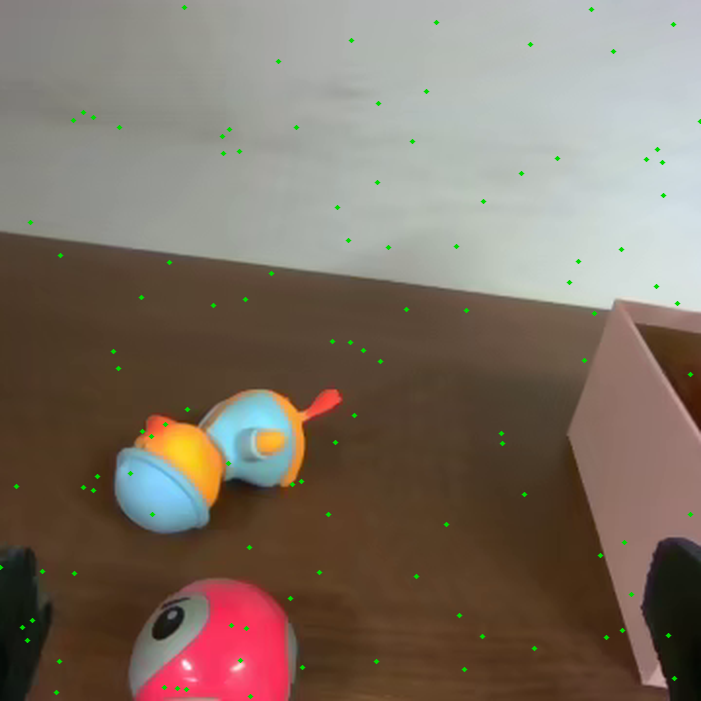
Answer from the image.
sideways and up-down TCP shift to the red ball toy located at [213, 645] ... Left by 46 millimetres / down by 110 millimetres
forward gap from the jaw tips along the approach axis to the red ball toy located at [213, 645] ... 76 millimetres
